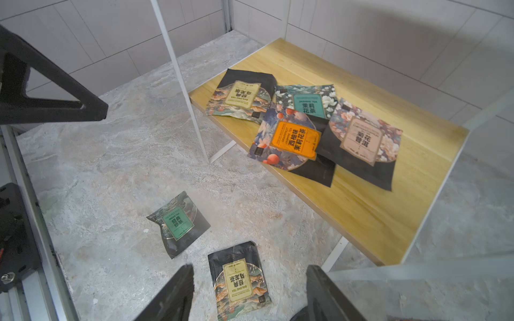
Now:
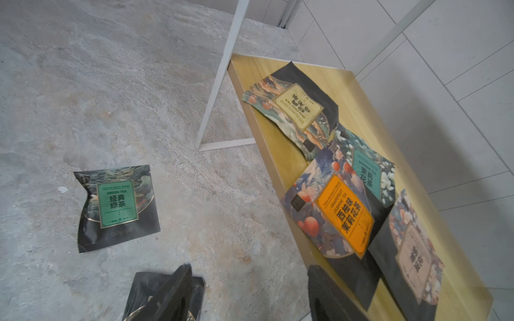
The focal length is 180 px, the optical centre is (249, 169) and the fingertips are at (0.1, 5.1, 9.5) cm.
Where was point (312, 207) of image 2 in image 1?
[269, 148]
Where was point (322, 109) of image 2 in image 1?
[260, 84]
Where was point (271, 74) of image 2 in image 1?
[217, 87]
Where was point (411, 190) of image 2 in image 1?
[360, 92]
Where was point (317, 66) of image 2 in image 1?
[249, 56]
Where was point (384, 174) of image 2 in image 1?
[325, 97]
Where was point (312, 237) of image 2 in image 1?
[275, 164]
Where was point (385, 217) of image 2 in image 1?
[326, 126]
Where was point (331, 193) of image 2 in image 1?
[280, 133]
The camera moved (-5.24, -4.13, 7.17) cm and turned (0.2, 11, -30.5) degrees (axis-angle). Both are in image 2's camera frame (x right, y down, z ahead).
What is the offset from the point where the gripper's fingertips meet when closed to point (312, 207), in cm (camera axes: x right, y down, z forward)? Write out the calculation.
Same point in image 1: (269, 148)
Lens distortion: small
With the camera's turn undone = (269, 148) rotated by (-0.2, -11, 30.5) degrees = (244, 153)
Shift in x = 244 − 312 = -68 px
Pixels from centre = 244 − 249 = -5 px
Depth = (focal length × move right − pixels from centre × move ahead) / shift = (180 × (-5.24) − (-5) × 7.17) / (-68) = (-943.2 − (-35.85)) / (-68) = -907.35 / (-68) = 13.3 cm
Right of the camera ≈ 4.7 cm
Down from the camera ≈ 2.6 cm
Offset = (right, down, depth) − fingertips = (4.7, 2.6, 13.3) − (0.1, 5.1, 9.5) = (4.6, -2.5, 3.8) cm
If I closed now, would that point be between the fingertips? no
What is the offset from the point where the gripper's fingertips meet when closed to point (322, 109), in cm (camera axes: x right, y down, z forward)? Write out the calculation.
Same point in image 1: (260, 84)
Lens distortion: small, but non-square pixels can throw off triangulation
Depth ≈ 18.4 cm
Right of the camera ≈ 7.5 cm
Down from the camera ≈ -5.8 cm
Offset = (right, down, depth) − fingertips = (7.5, -5.8, 18.4) − (0.1, 5.1, 9.5) = (7.4, -10.9, 8.9) cm
If I closed now, would that point be between the fingertips? no
